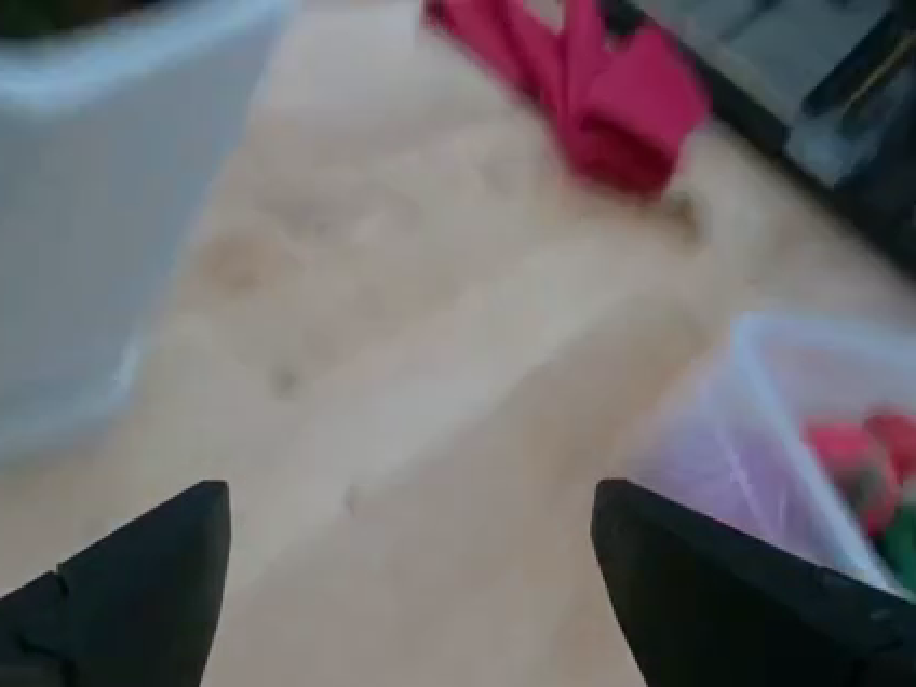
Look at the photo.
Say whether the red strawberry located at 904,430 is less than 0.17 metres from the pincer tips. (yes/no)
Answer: no
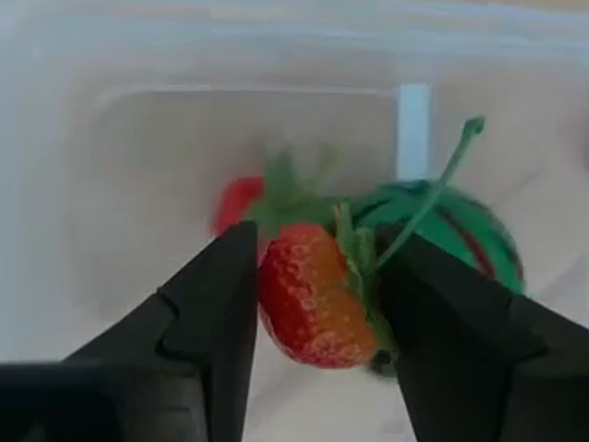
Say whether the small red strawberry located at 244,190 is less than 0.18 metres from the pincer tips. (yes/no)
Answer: yes
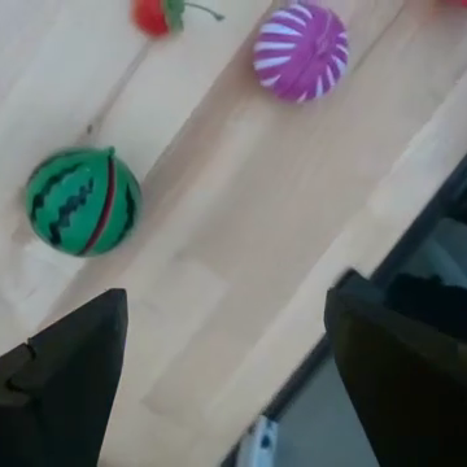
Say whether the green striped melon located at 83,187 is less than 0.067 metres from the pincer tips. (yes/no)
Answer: no
